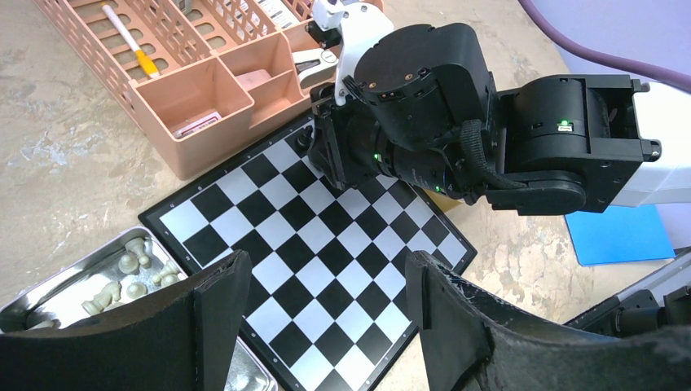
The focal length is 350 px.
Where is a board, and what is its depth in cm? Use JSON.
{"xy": [327, 238], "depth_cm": 39.0}
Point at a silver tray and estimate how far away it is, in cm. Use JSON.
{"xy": [51, 303], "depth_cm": 29.1}
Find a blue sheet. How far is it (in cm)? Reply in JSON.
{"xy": [618, 236], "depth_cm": 59.2}
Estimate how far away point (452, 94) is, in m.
0.192
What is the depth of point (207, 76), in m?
0.352
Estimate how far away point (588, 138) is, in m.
0.191
